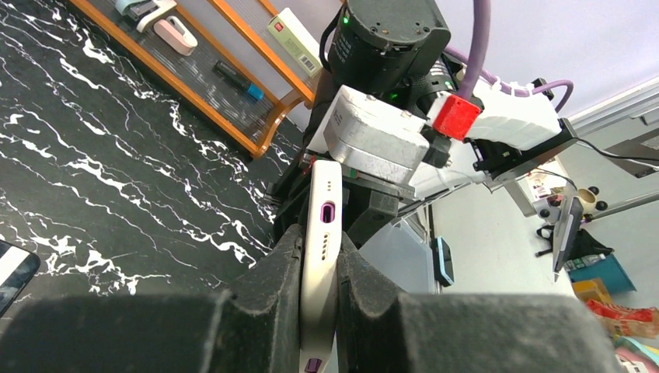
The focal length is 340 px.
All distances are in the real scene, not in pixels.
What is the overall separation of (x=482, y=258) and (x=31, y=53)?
2826 mm

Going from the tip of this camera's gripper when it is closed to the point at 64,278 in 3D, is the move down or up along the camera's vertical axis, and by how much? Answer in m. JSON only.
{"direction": "down", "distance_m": 0.074}

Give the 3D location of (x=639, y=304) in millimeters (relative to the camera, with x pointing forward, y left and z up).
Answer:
(2046, -1944, -705)

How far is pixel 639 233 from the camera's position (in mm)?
2315

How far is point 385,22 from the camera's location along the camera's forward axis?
0.19 meters

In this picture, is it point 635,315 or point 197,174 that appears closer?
point 197,174

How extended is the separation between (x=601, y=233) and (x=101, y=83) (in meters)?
3.13

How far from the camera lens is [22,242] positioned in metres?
0.33

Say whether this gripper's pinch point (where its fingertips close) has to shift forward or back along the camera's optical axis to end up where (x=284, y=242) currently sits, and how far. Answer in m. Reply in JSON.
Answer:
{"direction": "back", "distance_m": 0.034}

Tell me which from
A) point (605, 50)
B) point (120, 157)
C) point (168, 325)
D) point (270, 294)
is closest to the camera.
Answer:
point (168, 325)

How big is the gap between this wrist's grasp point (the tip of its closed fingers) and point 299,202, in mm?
75

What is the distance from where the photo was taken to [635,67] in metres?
0.64

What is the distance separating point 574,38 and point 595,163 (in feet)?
9.06

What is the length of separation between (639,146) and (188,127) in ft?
2.87

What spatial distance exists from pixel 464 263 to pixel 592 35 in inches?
92.06

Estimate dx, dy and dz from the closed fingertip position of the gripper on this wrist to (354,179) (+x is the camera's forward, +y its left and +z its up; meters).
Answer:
(0.051, -0.021, 0.024)

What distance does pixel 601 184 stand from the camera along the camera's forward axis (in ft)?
8.69

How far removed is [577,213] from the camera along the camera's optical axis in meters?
0.70

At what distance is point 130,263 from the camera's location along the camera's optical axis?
0.40 m

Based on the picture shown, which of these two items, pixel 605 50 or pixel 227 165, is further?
pixel 605 50

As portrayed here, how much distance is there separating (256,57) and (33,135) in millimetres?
434

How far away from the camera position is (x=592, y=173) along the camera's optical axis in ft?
8.93

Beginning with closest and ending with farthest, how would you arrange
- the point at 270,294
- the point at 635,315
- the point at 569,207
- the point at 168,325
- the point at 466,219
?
the point at 168,325 → the point at 270,294 → the point at 569,207 → the point at 635,315 → the point at 466,219

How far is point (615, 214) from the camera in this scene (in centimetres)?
249.9

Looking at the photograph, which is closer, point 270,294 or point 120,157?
point 270,294

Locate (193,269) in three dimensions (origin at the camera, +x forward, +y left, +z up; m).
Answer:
(0.454, 0.176, -0.108)

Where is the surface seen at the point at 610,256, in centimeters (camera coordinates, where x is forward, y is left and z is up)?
(226.8, -196.3, -45.3)
